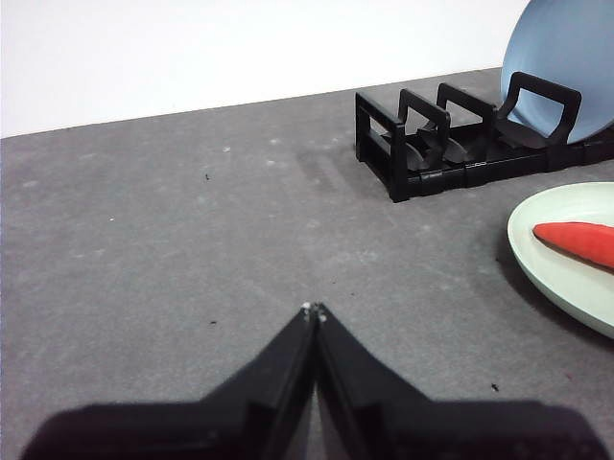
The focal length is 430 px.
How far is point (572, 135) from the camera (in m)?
0.449
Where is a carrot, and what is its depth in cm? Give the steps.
Pixel: (581, 241)
Edges: (571, 254), (583, 222)
Span in the image = √((583 - 571)² + (254 - 222)²) = 34 px
Real span ≈ 2.6 cm
Depth = focal length × real span / span in the image = 430 × 2.6 / 34 = 32.9 cm
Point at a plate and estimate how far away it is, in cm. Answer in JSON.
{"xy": [555, 258], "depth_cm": 33.2}
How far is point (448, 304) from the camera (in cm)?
30.3
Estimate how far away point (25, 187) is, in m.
0.512
